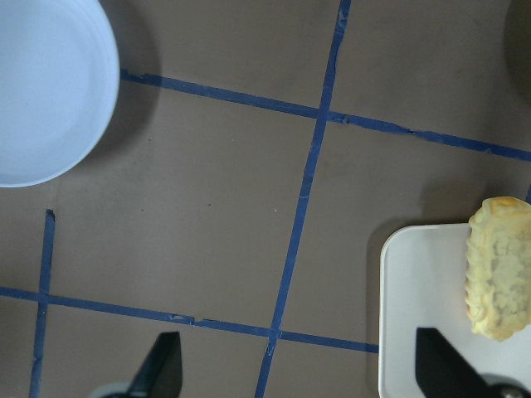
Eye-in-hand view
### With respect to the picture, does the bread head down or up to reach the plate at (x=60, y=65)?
Up.

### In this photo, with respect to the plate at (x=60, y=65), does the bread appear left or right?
Right.

